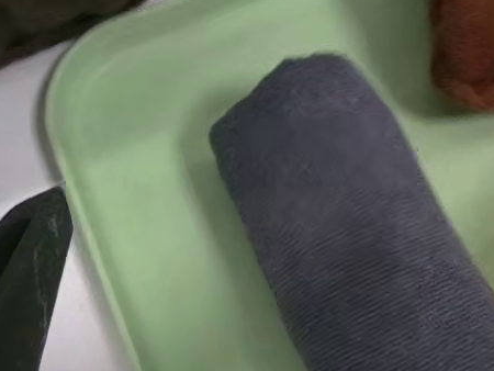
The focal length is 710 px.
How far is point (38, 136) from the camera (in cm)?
24.8
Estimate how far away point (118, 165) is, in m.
0.24
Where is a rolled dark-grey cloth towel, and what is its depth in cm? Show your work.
Pixel: (375, 273)
Edge pixels: (275, 303), (449, 221)
Apparent span = sqrt((449 - 275)^2 + (303 - 221)^2) = 192 px
Actual span ≈ 5.3 cm
Distance = focal length * actual span / apparent span = 710 * 5.3 / 192 = 19.6 cm
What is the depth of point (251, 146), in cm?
20.4
